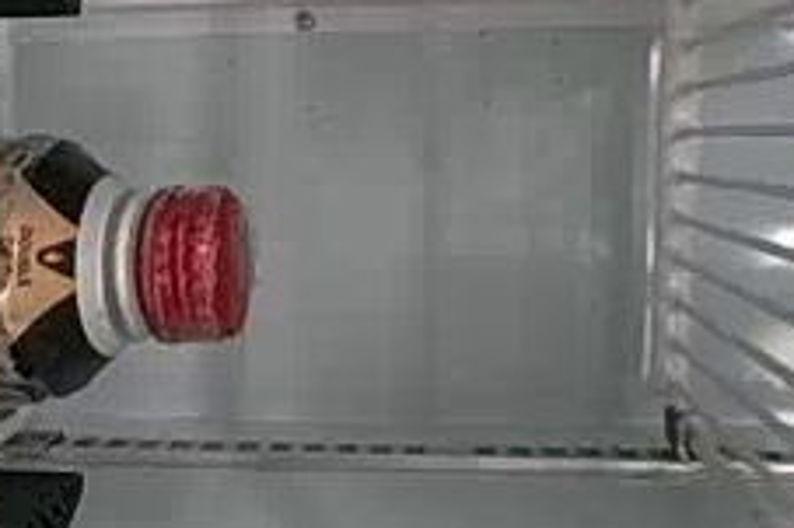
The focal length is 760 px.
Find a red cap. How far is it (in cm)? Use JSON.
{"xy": [197, 267], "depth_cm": 16.6}
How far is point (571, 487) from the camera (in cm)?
28.6
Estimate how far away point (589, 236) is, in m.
0.34
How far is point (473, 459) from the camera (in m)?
0.30
